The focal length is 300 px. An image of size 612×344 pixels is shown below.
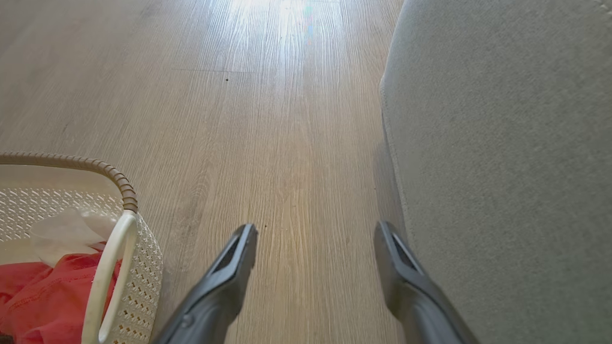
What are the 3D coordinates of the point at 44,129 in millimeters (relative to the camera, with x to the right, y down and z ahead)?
(-460, -74, 520)

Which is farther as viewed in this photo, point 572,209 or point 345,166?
point 345,166

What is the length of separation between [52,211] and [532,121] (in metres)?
0.432

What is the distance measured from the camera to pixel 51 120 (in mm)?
534

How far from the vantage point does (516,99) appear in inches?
6.48

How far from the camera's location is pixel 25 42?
2.182 ft

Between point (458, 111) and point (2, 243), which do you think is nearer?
point (458, 111)

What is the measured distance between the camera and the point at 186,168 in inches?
18.89

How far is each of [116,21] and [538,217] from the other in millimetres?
895

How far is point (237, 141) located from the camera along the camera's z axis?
51.5cm

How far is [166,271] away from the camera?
0.385 meters

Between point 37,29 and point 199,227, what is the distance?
27.19 inches

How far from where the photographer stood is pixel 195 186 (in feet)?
1.513

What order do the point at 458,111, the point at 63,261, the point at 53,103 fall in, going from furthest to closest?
the point at 53,103, the point at 63,261, the point at 458,111

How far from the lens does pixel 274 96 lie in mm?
581

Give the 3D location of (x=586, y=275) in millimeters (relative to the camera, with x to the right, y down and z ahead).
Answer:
(117, 43, 116)

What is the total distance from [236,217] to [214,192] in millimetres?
56

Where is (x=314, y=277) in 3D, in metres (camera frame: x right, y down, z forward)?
(0.012, 0.139, 0.386)

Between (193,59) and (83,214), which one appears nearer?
(83,214)

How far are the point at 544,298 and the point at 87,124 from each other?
65.2cm

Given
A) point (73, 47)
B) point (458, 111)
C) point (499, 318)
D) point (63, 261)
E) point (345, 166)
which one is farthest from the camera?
point (73, 47)

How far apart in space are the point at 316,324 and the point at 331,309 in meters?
0.026

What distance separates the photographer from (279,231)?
42.2 centimetres
